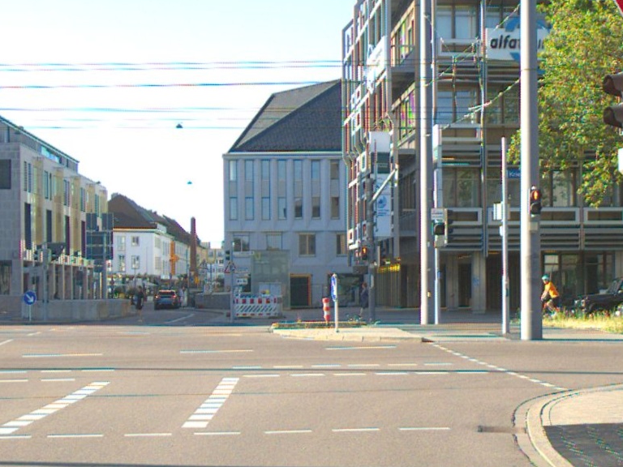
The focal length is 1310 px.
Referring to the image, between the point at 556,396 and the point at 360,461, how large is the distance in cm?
626

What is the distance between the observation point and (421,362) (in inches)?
913

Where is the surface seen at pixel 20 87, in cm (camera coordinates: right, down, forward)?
(-804, -384, 3687)

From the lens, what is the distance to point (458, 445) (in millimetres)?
11939

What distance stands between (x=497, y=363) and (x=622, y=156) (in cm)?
4667

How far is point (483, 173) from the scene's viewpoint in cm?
6563

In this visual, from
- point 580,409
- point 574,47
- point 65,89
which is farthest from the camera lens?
point 574,47

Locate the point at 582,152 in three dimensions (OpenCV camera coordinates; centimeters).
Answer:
(1382, -397, 6635)

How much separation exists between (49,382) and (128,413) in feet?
16.1

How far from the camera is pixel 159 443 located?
40.0 feet

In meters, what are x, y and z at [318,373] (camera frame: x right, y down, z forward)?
(0.11, 2.12, 20.77)

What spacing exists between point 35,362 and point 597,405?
12.2m

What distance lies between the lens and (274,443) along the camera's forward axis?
12090 millimetres

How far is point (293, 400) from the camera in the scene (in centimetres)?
1633

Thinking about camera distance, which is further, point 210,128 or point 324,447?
point 210,128

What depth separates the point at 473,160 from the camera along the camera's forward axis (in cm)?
6677

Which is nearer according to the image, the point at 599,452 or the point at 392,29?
the point at 599,452

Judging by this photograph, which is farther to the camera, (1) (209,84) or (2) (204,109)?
(1) (209,84)

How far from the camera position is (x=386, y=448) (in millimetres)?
11807

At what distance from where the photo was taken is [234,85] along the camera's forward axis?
3733 cm

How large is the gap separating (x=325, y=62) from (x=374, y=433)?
2244 centimetres

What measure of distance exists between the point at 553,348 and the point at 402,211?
46.4 metres

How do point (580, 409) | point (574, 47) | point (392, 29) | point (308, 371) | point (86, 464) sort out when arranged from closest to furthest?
point (86, 464) → point (580, 409) → point (308, 371) → point (574, 47) → point (392, 29)
